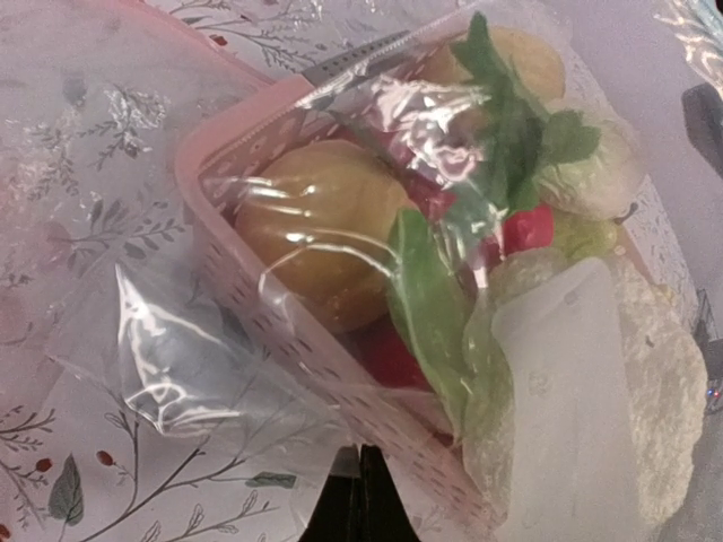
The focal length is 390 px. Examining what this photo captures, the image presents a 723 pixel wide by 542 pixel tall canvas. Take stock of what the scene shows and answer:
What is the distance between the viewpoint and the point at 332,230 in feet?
0.424

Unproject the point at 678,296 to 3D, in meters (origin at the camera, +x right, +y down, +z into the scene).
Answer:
(0.500, 0.048, 0.456)

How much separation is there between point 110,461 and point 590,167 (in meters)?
0.231

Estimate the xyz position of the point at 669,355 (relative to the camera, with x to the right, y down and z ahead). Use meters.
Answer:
(0.092, 0.026, 0.086)

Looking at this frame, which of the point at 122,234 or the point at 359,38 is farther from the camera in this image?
the point at 359,38

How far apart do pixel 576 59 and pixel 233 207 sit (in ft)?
2.309

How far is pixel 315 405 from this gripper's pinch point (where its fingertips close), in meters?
0.088

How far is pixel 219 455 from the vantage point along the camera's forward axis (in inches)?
5.95

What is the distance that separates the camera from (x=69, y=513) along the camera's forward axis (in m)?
0.110

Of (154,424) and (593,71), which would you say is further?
(593,71)

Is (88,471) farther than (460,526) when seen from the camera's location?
No

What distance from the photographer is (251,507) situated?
14.9 cm

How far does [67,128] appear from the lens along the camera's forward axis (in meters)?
0.158

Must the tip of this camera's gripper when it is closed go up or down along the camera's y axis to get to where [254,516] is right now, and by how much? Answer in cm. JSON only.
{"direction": "down", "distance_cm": 6.4}

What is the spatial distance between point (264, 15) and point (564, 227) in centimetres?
25.5

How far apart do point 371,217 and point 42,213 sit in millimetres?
159

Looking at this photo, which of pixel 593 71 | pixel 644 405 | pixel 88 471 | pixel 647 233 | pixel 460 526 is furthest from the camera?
pixel 593 71

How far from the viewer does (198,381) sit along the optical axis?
0.518 feet

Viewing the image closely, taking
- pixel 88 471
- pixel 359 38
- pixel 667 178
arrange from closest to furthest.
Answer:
pixel 88 471 < pixel 359 38 < pixel 667 178

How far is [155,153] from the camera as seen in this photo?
179 millimetres

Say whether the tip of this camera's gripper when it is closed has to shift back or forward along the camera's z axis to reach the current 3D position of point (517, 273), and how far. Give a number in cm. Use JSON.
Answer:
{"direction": "forward", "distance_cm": 3.0}

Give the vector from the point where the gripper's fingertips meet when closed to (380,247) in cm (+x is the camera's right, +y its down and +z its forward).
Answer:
(0.7, -5.8, 3.8)

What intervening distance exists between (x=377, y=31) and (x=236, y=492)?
35.0 cm

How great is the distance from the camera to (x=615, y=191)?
5.17 inches

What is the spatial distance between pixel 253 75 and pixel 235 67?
13mm

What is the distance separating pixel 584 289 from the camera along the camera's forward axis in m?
0.107

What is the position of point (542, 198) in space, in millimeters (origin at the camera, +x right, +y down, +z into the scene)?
(74, -27, 141)
